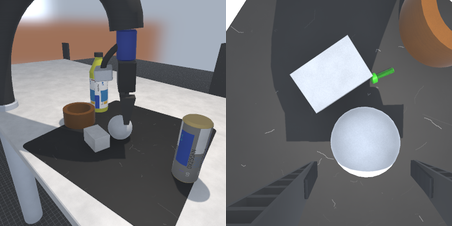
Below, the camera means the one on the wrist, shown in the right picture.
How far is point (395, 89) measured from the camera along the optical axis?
16.8 centimetres

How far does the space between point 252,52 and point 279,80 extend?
0.042 meters

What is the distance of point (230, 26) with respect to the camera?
0.554 feet

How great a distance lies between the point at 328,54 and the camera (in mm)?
130

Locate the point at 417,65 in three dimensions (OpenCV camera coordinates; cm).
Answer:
(9.2, -5.6, 16.4)

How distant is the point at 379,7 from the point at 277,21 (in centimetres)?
11.4

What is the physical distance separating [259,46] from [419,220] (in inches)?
11.58

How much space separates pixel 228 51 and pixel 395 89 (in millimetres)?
197

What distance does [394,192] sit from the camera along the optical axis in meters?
0.182

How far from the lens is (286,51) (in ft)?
0.554

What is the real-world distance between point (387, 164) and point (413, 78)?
0.109 meters

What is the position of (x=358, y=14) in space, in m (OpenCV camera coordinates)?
(0.022, -0.110, 0.161)

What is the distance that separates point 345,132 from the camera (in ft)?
0.386

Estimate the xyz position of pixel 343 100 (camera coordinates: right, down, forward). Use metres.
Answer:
(0.006, -0.015, 0.172)

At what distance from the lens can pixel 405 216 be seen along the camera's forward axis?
0.607 feet

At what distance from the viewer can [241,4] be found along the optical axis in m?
0.167

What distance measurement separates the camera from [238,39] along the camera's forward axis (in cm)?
17.0
